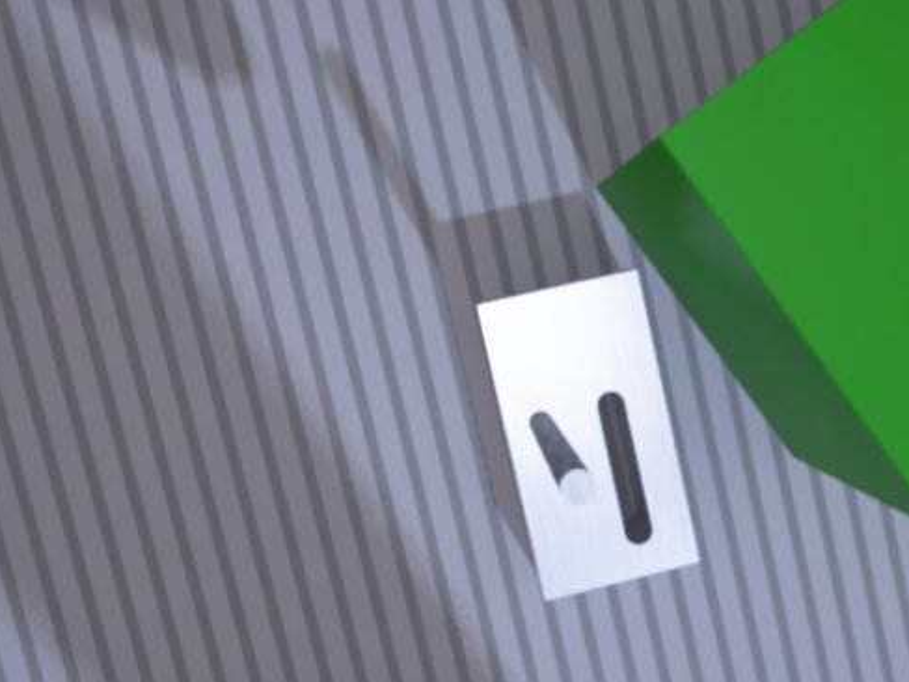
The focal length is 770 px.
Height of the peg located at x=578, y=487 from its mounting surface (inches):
2.7
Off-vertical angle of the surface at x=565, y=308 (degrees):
90
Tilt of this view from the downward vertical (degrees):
4
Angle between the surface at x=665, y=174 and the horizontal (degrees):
90
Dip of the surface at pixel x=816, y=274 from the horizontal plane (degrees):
0
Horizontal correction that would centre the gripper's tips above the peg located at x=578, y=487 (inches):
1.2
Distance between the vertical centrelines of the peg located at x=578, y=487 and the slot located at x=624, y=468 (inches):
1.0
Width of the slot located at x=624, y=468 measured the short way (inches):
0.3
